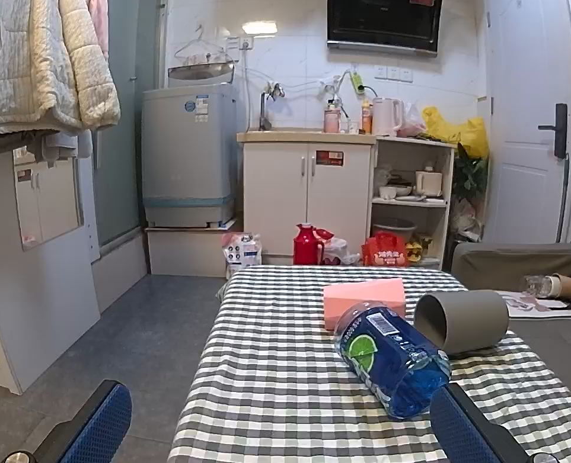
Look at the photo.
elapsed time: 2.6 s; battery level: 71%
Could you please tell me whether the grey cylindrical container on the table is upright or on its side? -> It is lying on its side.
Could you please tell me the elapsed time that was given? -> 2.6 s
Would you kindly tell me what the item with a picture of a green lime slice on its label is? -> It is a plastic bottle with a blue label.
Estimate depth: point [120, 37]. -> About 161 cm
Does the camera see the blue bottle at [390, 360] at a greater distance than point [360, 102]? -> No
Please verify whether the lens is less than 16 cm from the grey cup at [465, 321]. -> No
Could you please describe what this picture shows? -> A small room with a checkered cloth in the foreground holding a few objects, and cabinets, shelves and a washing machine in the background.
